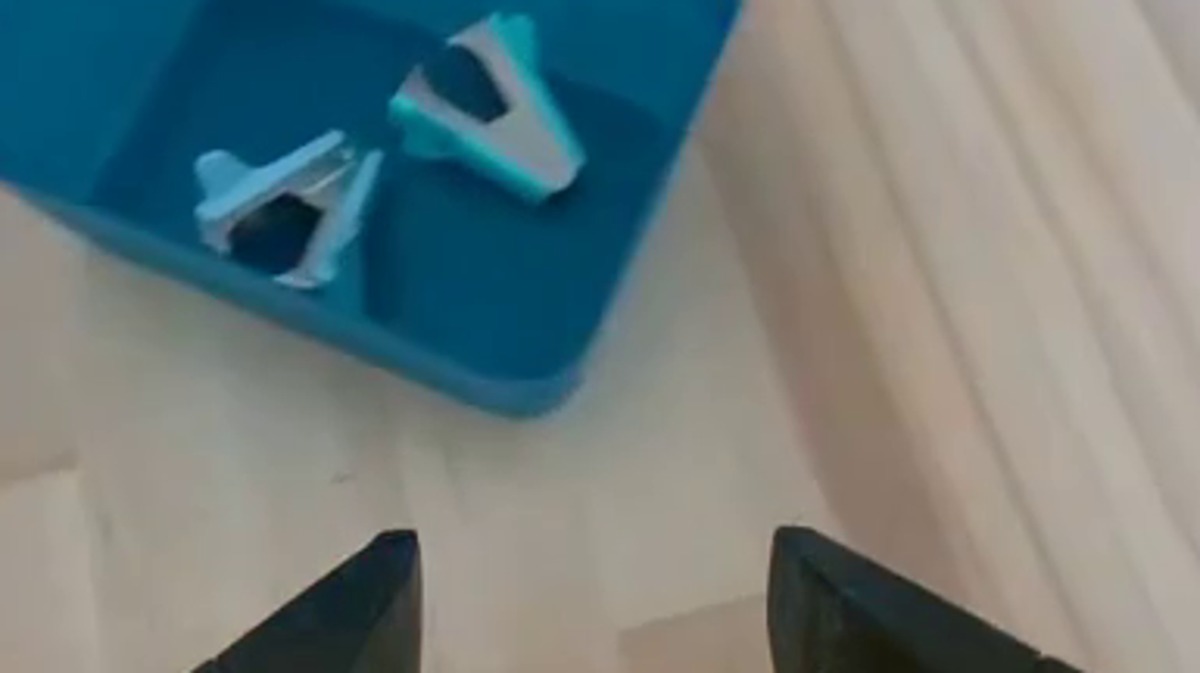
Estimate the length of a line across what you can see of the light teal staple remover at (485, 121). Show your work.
Physical size ≈ 4.6 cm
Edge pixels: (408, 152), (550, 95)
Apparent size = √((550 - 408)² + (152 - 95)²) = 153 px
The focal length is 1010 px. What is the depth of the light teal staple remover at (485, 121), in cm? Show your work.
Distance = focal length · physical size / apparent size = 1010 · 4.6 / 153 = 30.4 cm
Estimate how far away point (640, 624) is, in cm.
26.9
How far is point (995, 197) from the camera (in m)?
0.295
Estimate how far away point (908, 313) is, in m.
0.287
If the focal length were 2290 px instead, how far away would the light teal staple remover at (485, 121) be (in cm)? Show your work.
Distance = focal length · physical size / apparent size = 2290 · 4.6 / 153 = 68.8 cm
